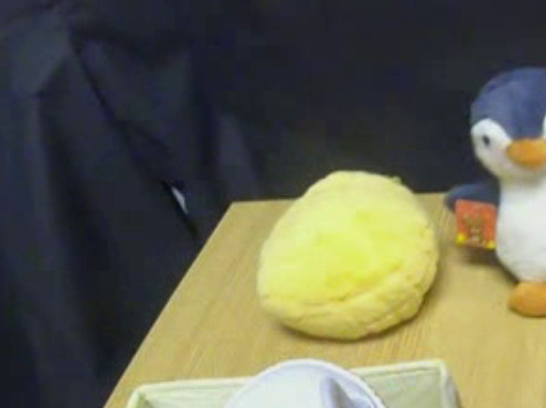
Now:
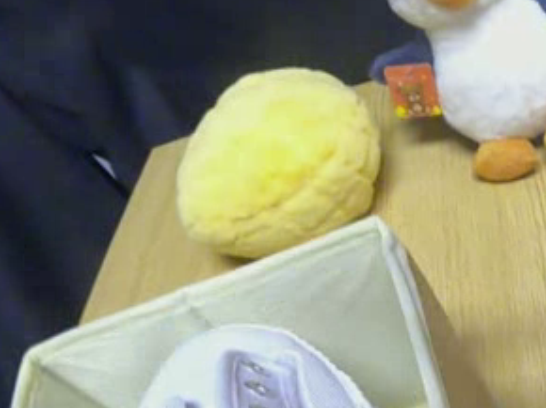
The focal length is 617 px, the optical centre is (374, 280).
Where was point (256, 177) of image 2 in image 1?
[331, 273]
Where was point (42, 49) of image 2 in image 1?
[150, 82]
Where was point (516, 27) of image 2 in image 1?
out of view
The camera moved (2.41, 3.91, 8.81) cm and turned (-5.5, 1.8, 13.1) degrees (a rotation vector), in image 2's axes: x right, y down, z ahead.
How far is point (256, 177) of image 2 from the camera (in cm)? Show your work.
Match in image 1: (331, 273)
Lens distortion: too large to triangulate
Depth by eye ≈ 42.6 cm
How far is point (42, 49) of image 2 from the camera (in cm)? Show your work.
Match in image 1: (150, 82)
Lens distortion: too large to triangulate
Depth by eye ≈ 76.6 cm
